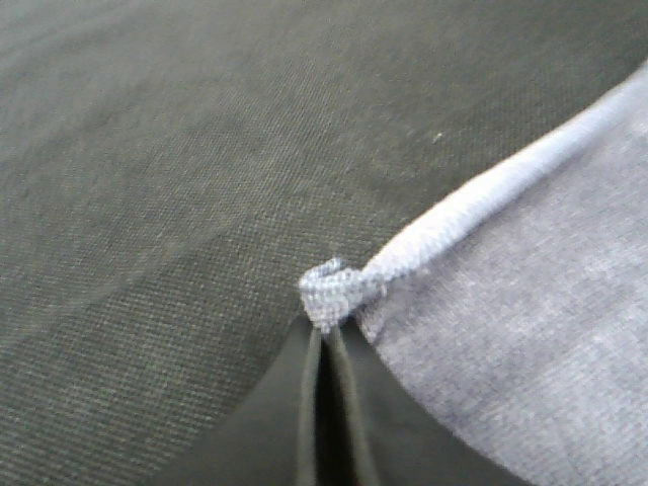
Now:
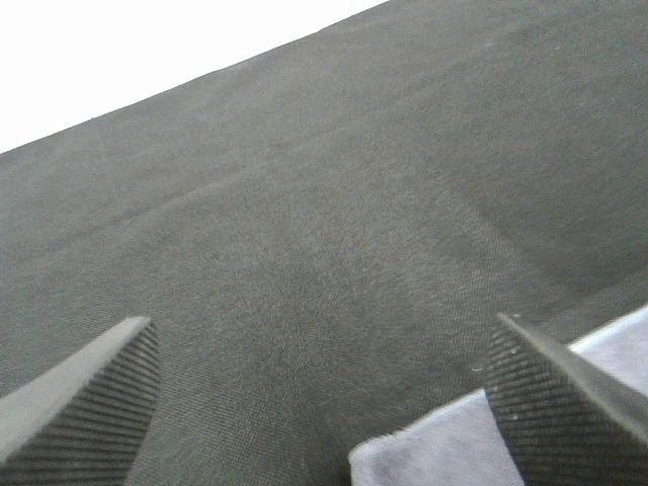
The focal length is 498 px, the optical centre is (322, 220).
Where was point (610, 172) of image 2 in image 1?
out of view
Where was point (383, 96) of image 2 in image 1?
out of view
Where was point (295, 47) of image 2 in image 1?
out of view
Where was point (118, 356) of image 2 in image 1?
on the gripper
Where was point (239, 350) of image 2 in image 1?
[105, 169]
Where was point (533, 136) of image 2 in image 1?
out of view
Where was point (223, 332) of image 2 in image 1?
[85, 153]
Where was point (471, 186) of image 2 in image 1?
out of view
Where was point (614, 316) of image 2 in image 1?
[640, 57]
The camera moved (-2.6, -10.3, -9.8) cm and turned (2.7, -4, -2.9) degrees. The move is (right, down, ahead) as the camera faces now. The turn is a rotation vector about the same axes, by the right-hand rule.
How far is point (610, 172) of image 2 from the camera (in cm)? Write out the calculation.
Same point in image 1: out of view, so can't triangulate
Depth by eye ≈ 37.3 cm
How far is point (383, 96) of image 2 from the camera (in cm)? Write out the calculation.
Same point in image 1: out of view, so can't triangulate
Depth by eye ≈ 52.9 cm
